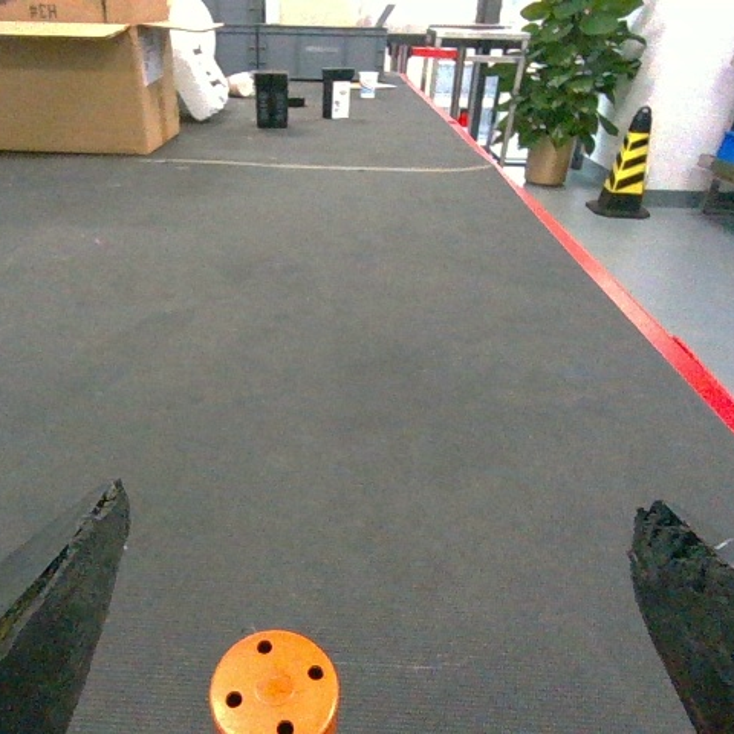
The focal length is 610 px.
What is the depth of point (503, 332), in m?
0.646
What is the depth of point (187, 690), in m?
0.294
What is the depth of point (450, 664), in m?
0.310
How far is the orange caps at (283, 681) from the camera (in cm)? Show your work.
True size: about 4.7 cm
Endpoints: (210, 681), (338, 681)
Apparent size = 338 - 210 = 128 px
Distance = focal length * true size / apparent size = 610 * 4.7 / 128 = 22.4 cm
